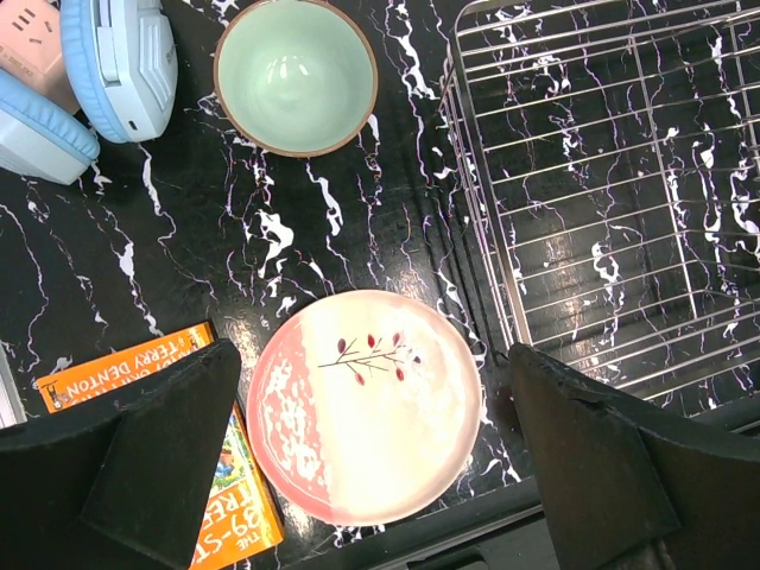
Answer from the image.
Prompt: The large pink plate at (365, 392) is how far from the orange book at (241, 527)?
Response: 0.151 m

Prompt: camera to the large pink plate at (365, 392) distance pls
Response: 0.413 m

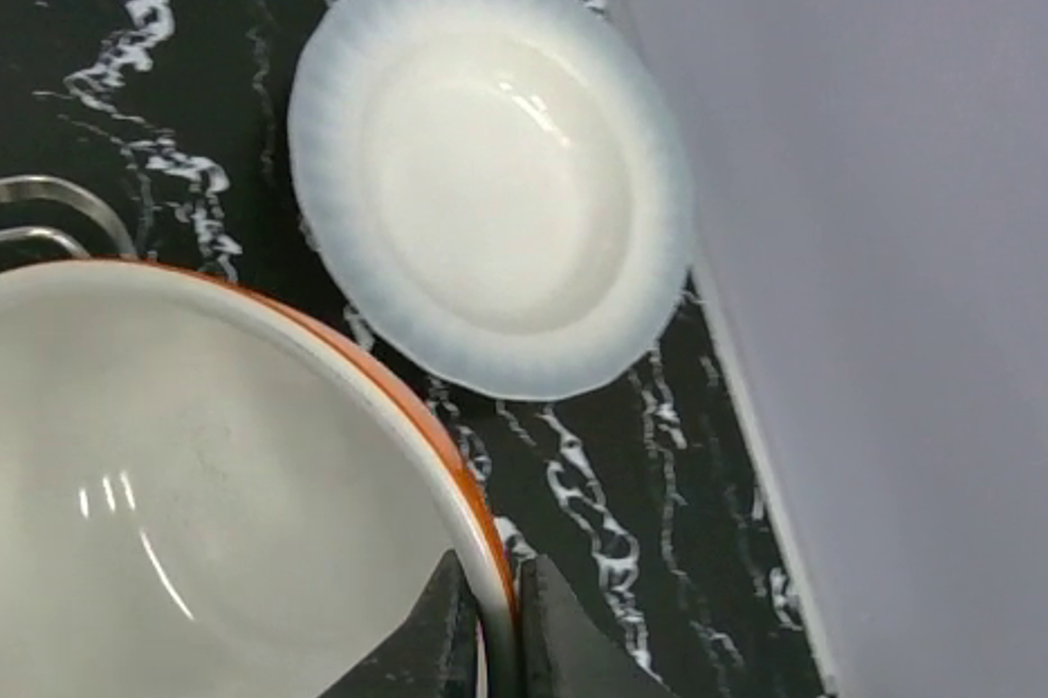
Prompt: camera to the white plate at (494, 182) distance pls
Response: 0.429 m

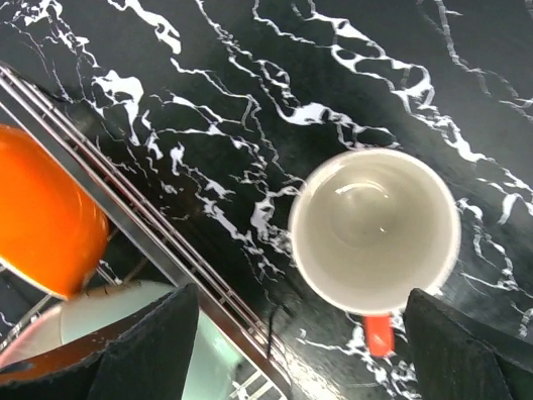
Prompt: camera to the cup at (374, 224) distance pls
Response: 0.287 m

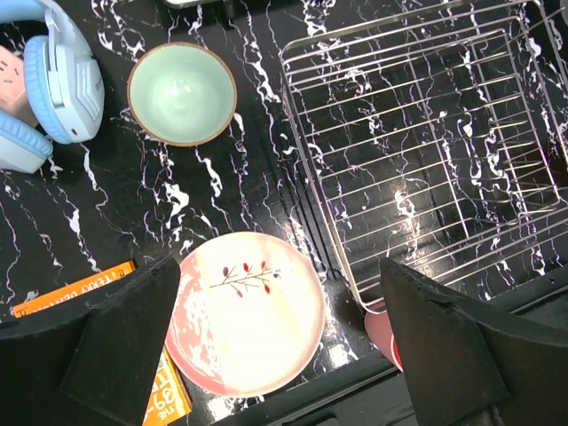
Prompt: camera to the dish rack at (424, 122) distance pls
Response: 0.514 m

